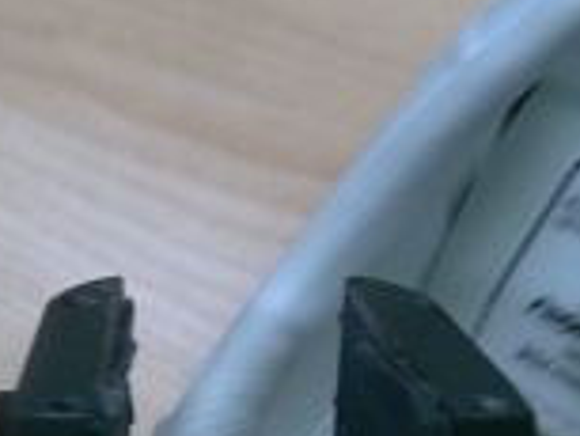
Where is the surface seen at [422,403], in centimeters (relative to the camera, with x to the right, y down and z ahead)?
(1.2, 1.7, 7.8)

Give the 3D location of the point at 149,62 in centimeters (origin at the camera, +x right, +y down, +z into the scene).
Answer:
(-4.3, -4.6, 25.0)

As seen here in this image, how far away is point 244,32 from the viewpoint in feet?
0.829

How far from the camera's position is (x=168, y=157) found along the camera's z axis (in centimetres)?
23.2

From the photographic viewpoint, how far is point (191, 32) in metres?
0.254

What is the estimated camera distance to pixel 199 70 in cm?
24.7

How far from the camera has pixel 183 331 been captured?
0.673ft

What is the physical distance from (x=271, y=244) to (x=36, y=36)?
109 millimetres

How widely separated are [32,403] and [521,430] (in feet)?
0.143

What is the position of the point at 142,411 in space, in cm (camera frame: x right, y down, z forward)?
(-3.6, 4.7, 19.5)

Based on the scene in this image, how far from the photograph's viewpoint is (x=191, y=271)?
0.214 meters

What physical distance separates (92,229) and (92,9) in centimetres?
8.1

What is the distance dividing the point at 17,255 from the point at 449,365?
0.544 ft

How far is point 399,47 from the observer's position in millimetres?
244

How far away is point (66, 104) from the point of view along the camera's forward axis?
245 mm

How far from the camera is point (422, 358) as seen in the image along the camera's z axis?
83mm
